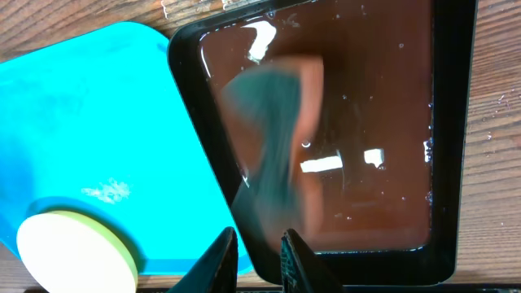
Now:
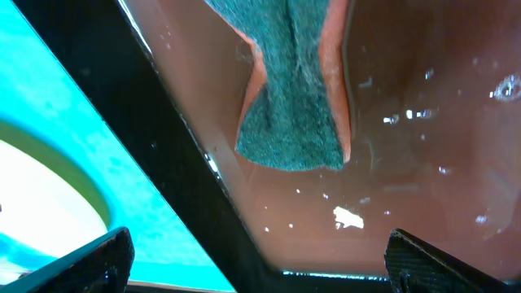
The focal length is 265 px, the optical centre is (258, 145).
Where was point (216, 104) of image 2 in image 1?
[248, 129]
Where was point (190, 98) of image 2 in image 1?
[233, 125]
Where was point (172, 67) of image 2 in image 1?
[225, 107]
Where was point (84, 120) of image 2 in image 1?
[157, 137]
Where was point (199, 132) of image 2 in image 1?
[234, 146]
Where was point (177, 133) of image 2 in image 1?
[223, 145]
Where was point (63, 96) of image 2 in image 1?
[147, 122]
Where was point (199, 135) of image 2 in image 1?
[234, 148]
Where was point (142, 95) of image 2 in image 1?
[210, 122]
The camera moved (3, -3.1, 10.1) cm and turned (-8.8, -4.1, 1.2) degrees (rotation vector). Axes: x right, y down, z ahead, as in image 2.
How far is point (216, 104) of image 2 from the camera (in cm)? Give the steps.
Same point in image 1: (248, 129)
Lens distortion: small
Corrected for the turn = (248, 129) rotated by (8.8, 4.1, -1.2) degrees = (266, 87)
Parallax in x = 266 - 216 = 50 px
Pixels from centre = 266 - 258 = 8 px
Depth = (focal length * move right - pixels from centre * move ahead) / parallax = (265 * 3 - 8 * 10.1) / 50 = (795 - 80.8) / 50 = 714.2 / 50 = 14.3 cm
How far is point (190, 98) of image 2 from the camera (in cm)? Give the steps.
Same point in image 1: (233, 125)
Lens distortion: small
Corrected for the turn = (233, 125) rotated by (8.8, 4.1, -1.2) degrees = (251, 84)
Parallax in x = 251 - 190 = 61 px
Pixels from centre = 251 - 258 = -7 px
Depth = (focal length * move right - pixels from centre * move ahead) / parallax = (265 * 3 - (-7) * 10.1) / 61 = (795 - (-70.7)) / 61 = 865.7 / 61 = 14.2 cm
